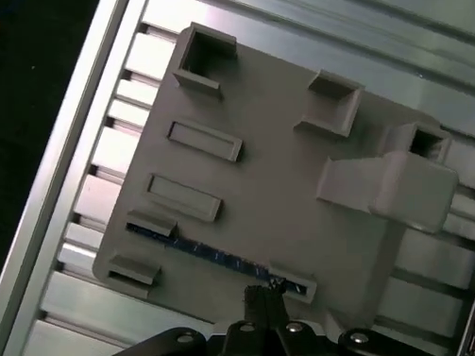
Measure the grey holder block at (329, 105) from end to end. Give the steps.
Actual span ≈ 4.1 cm
Opposite edges: (321, 134), (339, 76)
Span in the image = √((339 - 321)² + (134 - 76)²) = 61 px
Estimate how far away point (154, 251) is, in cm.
28.3
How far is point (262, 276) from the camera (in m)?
0.262
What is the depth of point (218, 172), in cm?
28.5
